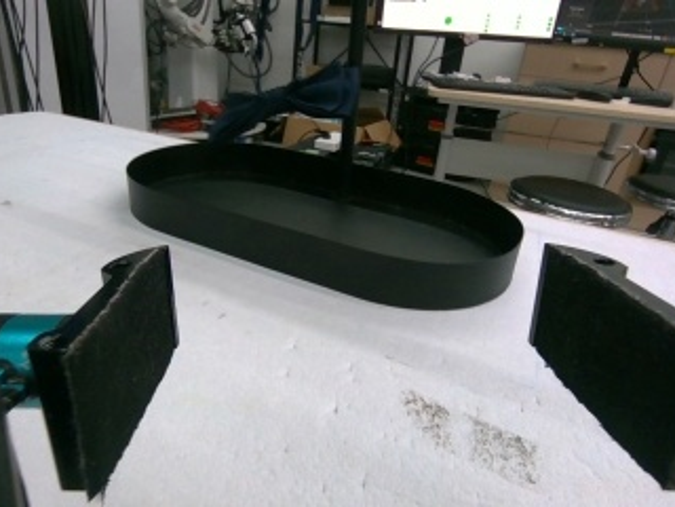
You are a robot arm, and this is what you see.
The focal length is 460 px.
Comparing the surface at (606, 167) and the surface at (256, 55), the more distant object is the surface at (256, 55).
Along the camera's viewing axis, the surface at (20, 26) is 4.1 ft out.
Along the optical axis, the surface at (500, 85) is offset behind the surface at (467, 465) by 4.2 ft.
